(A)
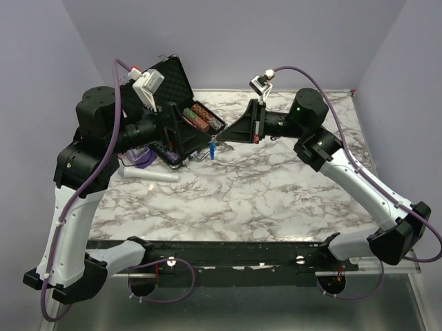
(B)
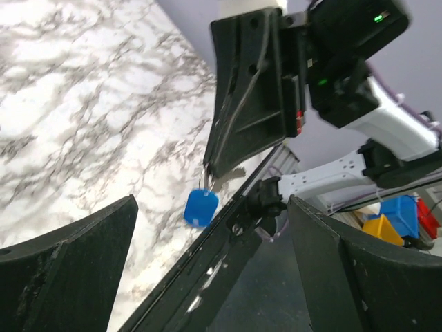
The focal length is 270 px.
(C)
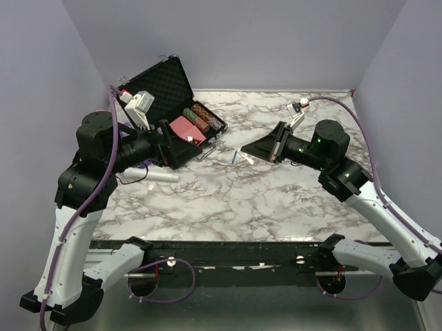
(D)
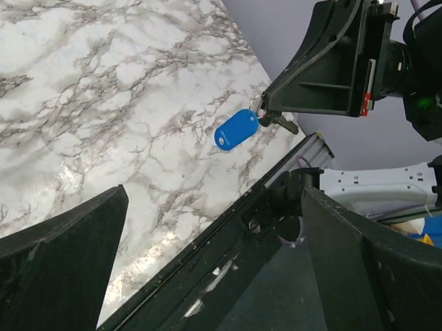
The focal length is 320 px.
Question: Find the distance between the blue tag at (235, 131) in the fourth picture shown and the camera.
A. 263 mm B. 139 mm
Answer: A

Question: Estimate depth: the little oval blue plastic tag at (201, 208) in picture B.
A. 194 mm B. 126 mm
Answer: A

